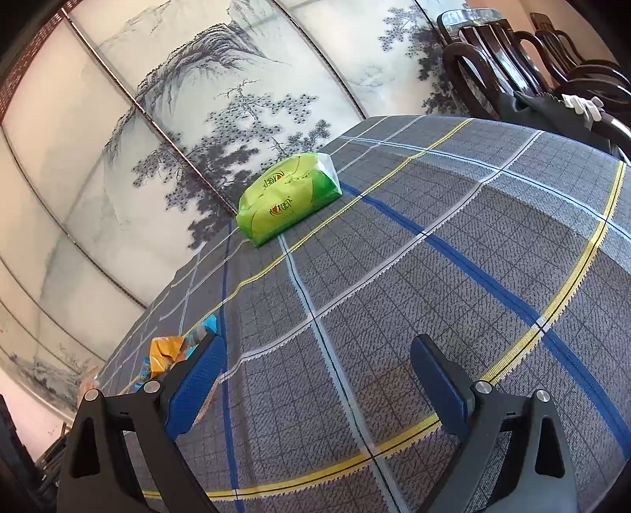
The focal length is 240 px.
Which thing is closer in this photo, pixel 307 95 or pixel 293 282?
pixel 293 282

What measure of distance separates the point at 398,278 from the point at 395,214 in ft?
0.24

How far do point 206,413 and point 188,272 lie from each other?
379 mm

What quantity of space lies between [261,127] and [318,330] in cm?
60.7

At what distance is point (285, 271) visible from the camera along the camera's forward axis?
246 millimetres

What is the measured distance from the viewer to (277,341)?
188 mm

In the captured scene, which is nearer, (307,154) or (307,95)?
(307,154)

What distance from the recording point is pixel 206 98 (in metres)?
0.48

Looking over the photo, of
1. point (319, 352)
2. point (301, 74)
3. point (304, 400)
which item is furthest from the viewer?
point (301, 74)

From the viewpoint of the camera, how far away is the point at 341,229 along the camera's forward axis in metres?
0.24

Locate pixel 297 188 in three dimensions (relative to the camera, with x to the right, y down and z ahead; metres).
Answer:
(-0.023, -0.092, 0.276)

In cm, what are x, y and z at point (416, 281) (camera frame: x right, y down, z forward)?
(6.5, 0.9, 14.8)

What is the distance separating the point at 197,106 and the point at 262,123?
191 millimetres

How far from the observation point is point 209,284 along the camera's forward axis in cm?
35.6

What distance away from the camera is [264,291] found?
24.2cm

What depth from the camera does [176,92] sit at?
43.5cm

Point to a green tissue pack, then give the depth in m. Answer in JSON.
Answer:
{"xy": [288, 197], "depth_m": 0.279}

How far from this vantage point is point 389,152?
0.975 ft
